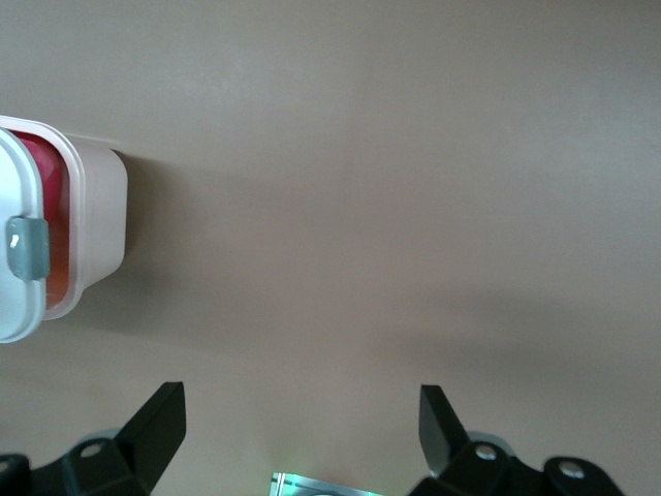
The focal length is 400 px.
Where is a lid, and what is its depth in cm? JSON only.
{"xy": [24, 227], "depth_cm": 39.9}
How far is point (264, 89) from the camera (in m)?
0.542
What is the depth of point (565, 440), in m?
0.615
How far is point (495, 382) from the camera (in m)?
0.605
